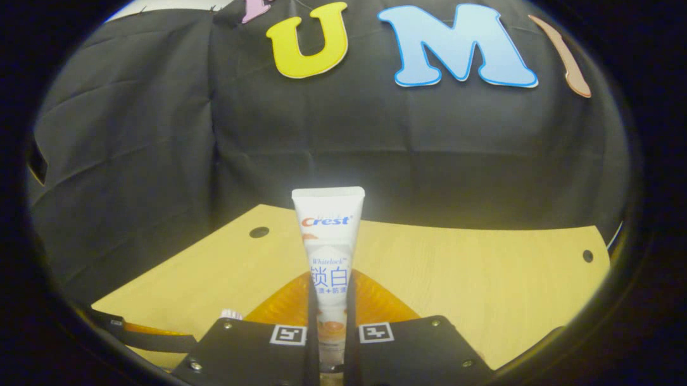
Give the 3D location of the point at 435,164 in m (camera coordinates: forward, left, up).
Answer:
(0.433, -0.215, 0.072)

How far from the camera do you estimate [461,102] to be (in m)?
0.350

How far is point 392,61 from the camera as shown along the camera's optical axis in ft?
1.285

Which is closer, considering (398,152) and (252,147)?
(398,152)

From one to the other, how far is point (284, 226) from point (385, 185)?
27.8 centimetres

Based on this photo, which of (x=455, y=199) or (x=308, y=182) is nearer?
(x=455, y=199)

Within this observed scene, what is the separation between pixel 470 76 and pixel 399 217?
1.451ft

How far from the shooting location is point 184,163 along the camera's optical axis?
675 mm

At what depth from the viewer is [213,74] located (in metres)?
0.647

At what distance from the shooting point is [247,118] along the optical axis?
644mm

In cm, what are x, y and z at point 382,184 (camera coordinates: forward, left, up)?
(51.8, -10.0, 2.5)

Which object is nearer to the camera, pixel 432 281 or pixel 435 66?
pixel 432 281

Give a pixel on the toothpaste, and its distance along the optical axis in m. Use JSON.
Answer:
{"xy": [329, 257], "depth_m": 0.111}

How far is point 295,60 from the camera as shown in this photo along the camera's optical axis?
1.636 ft

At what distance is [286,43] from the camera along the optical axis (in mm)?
478

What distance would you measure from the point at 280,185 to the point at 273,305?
0.610 m

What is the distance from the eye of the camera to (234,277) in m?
0.292

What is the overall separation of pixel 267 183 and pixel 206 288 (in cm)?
49.4
